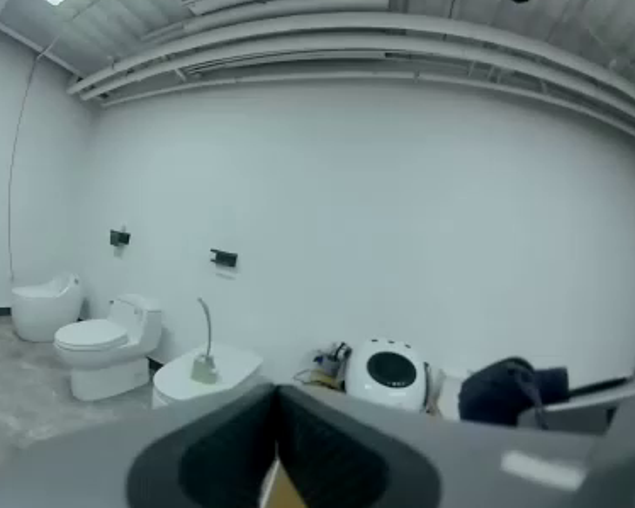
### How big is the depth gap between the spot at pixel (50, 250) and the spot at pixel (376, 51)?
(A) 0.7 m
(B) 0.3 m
(B) 0.3 m

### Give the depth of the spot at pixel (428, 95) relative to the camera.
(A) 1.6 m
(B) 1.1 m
(A) 1.6 m

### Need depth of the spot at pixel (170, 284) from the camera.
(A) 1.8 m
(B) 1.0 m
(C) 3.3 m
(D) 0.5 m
(A) 1.8 m

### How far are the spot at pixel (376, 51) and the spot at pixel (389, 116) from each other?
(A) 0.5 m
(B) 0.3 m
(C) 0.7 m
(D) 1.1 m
(A) 0.5 m

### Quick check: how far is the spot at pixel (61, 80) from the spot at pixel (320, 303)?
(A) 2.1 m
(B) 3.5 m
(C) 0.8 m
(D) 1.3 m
(B) 3.5 m

